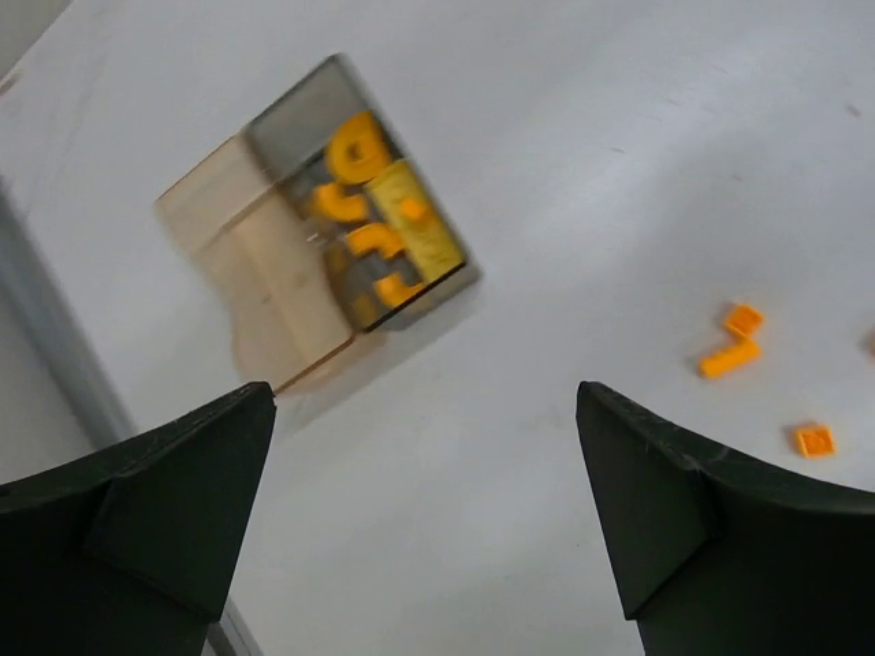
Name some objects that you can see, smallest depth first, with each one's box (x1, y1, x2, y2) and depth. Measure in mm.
orange plastic block: [796, 425, 837, 458], 300 mm
orange plastic block: [700, 339, 760, 379], 308 mm
orange plastic block: [723, 305, 764, 339], 310 mm
yellow rectangular block: [365, 160, 465, 284], 362 mm
orange curved piece: [373, 272, 424, 308], 365 mm
orange curved piece: [346, 223, 405, 260], 371 mm
orange curved piece: [314, 182, 368, 223], 378 mm
orange curved piece: [327, 112, 392, 184], 379 mm

